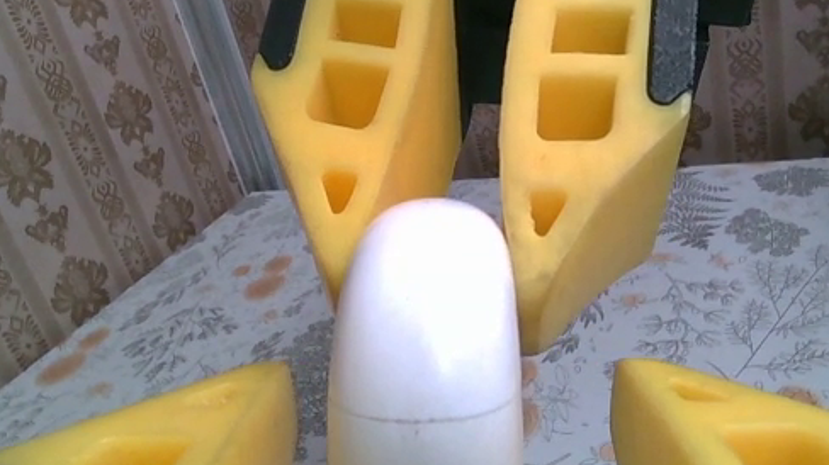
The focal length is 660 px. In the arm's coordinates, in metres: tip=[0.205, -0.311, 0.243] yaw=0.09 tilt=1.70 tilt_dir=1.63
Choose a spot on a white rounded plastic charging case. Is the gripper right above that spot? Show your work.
White rounded plastic charging case: at (422, 318)
Spot straight below the gripper: (453, 390)
Offset right in the picture ≈ 0.003 m
Offset up in the picture ≈ -0.020 m (measured parallel to the ground, though from here the point appears above the landing spot)
Picture right, in the arm's axes = (cos(yaw), sin(yaw)) = (cos(0.09), sin(0.09)) = (0.996, 0.090)
Picture up, in the arm's axes = (-sin(yaw), cos(yaw)) = (-0.090, 0.996)
Move = offset right × picture right + offset up × picture up = 0.003 × (0.996, 0.090) + (-0.020) × (-0.090, 0.996) = (0.005, -0.020) m
New position = tip + move = (0.205, -0.311) + (0.005, -0.020) = (0.210, -0.331) m
Length of the move = √(0.005² + (-0.020)²) = 0.021 m
Lined up (within 0.02 m)? 0.021 ≥ 0.02, so no
